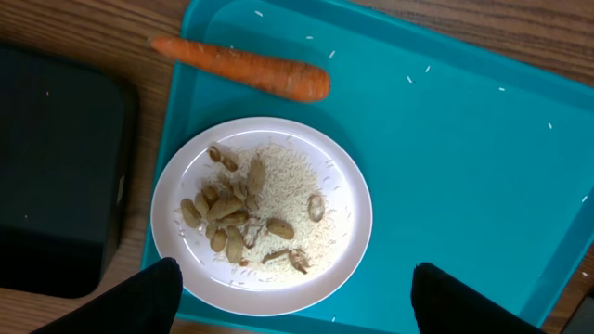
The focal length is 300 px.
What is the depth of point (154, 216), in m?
0.247
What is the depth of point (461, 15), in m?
0.241
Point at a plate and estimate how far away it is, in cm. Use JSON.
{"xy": [227, 286], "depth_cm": 28.7}
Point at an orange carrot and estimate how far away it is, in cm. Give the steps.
Position in the image: (291, 79)
Endpoints: (163, 54), (329, 87)
Apparent size = √((329 − 163)² + (87 − 54)²) = 169 px
Real size ≈ 12.0 cm
Distance = focal length × real size / apparent size = 300 × 12.0 / 169 = 21.3 cm
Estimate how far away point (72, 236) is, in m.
0.266
